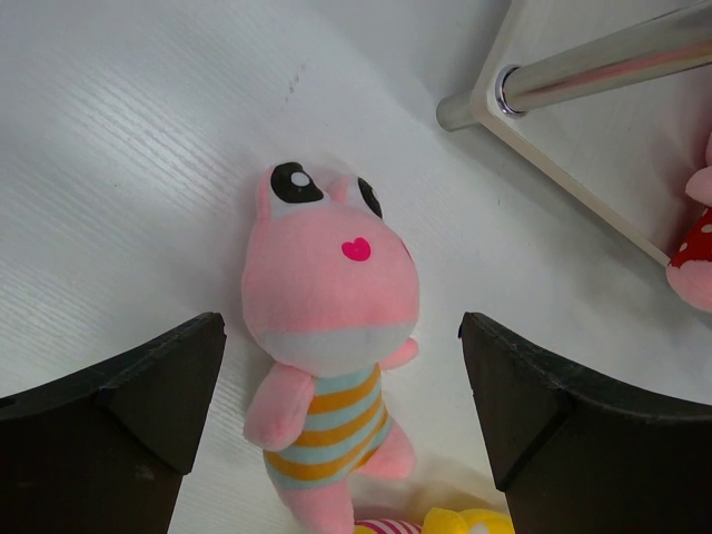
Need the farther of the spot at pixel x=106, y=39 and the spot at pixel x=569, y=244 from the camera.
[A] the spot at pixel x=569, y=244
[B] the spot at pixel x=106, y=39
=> A
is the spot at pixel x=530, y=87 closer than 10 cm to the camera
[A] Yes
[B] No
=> B
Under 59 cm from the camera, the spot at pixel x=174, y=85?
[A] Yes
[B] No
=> A
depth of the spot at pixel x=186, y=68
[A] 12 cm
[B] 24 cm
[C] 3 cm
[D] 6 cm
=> B
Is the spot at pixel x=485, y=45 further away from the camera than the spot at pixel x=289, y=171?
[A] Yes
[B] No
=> A
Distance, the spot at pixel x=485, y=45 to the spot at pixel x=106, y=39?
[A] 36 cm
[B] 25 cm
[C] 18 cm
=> B
